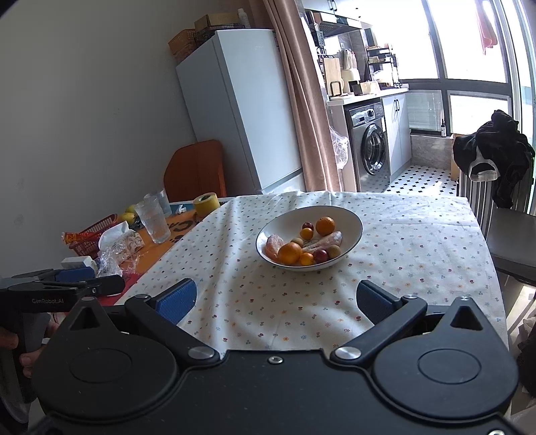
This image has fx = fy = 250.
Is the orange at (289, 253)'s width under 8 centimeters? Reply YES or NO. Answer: YES.
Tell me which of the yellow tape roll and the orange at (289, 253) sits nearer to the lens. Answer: The orange.
